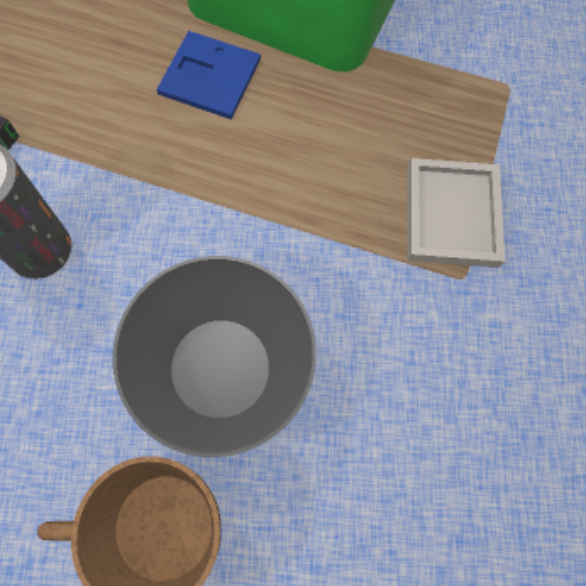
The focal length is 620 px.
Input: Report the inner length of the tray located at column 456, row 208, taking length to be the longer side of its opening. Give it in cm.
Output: 7cm.
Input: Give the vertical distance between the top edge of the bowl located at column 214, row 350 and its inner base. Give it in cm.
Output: 6cm.
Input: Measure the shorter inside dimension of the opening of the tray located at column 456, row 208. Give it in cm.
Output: 6cm.
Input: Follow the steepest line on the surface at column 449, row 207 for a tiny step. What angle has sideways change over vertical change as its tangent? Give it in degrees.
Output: 90°.
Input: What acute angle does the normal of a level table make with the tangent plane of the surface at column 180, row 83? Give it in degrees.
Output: 90°.
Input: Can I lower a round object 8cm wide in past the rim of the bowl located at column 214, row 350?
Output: Yes.
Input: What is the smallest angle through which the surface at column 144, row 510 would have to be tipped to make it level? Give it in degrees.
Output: 0°.
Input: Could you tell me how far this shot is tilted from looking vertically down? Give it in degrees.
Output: 18°.
